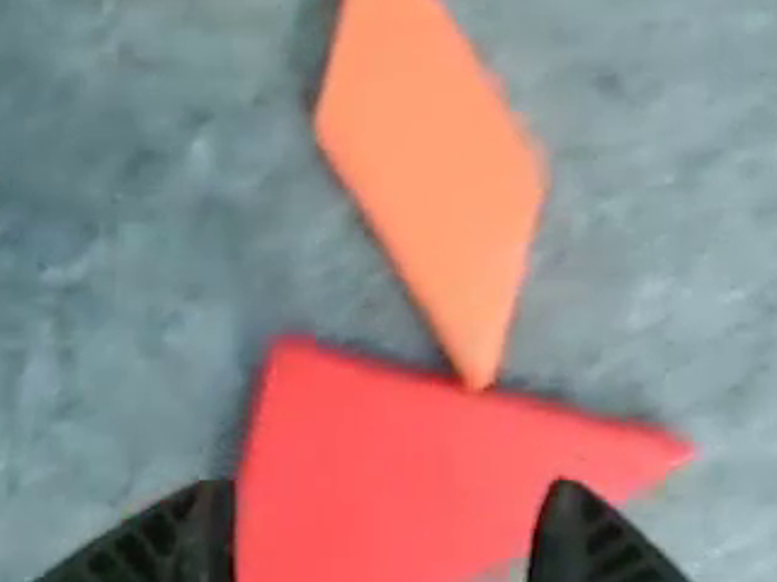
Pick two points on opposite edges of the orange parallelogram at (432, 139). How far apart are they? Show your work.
Actual span ~ 2.7 cm
Endpoints: (348, 192), (505, 95)
Apparent span = sqrt((505 - 348)**2 + (192 - 95)**2) = 185 px
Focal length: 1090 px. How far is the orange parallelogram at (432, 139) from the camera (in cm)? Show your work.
Distance = focal length * actual span / apparent span = 1090 * 2.7 / 185 = 15.9 cm
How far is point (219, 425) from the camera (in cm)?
18.0
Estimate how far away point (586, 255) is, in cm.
17.3
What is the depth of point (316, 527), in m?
0.17
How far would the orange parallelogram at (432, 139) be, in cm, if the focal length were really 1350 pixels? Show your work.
Distance = focal length * actual span / apparent span = 1350 * 2.7 / 185 = 19.7 cm
